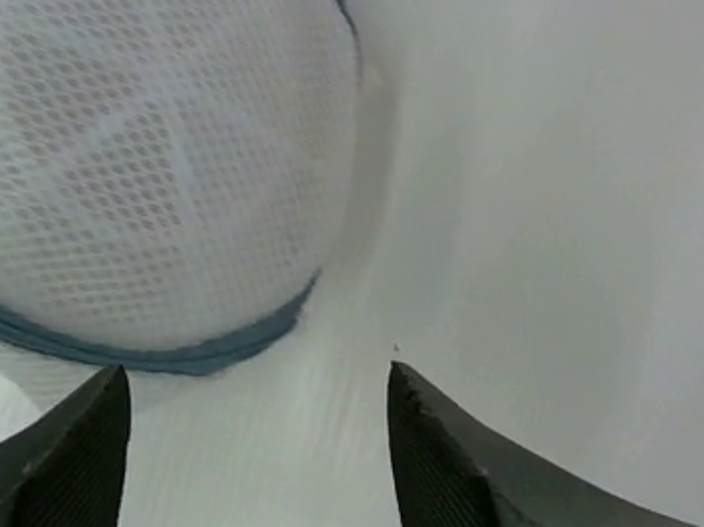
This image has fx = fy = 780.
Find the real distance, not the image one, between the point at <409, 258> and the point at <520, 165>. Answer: around 0.06 meters
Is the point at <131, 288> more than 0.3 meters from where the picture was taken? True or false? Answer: false
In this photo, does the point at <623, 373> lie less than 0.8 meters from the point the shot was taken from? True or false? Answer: true
